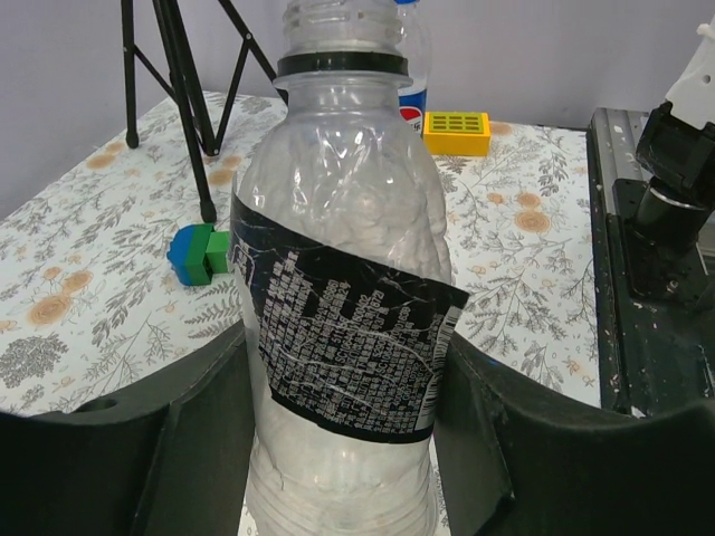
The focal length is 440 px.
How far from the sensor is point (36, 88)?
1.936 feet

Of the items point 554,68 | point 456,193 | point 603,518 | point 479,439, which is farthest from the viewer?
point 554,68

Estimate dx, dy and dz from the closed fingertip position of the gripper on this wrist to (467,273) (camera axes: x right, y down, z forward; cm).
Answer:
(12.4, -1.7, 30.5)

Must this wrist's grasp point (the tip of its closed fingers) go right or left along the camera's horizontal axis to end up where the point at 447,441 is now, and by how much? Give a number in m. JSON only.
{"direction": "right", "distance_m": 0.026}

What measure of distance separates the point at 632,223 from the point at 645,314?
0.120 meters

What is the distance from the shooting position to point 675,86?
1.203ft

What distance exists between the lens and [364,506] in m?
0.106

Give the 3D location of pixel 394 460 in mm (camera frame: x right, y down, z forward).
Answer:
(11, 47, 108)

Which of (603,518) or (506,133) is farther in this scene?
(506,133)

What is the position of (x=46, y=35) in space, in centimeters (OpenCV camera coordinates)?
(-41.2, -32.3, 59.0)

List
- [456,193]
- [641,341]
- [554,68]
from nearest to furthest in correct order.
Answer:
[641,341]
[456,193]
[554,68]

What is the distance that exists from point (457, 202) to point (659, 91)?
1.253 feet

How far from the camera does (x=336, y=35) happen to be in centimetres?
8.9

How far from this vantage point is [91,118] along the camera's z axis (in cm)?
68.0

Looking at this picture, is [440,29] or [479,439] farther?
[440,29]

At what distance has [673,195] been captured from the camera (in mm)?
418

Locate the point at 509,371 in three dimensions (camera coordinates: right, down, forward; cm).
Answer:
(3.6, 2.2, 9.7)

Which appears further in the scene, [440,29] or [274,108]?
[274,108]

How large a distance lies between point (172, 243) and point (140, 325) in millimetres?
90

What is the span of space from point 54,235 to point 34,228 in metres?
0.036

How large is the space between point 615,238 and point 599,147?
0.195 metres

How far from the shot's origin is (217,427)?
0.307 feet

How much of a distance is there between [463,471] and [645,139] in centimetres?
43.9

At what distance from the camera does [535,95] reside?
679mm

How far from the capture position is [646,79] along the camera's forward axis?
627mm

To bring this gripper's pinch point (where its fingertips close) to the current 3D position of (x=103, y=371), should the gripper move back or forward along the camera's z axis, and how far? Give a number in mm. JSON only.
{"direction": "forward", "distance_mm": 242}

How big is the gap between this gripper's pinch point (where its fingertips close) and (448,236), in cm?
36.9
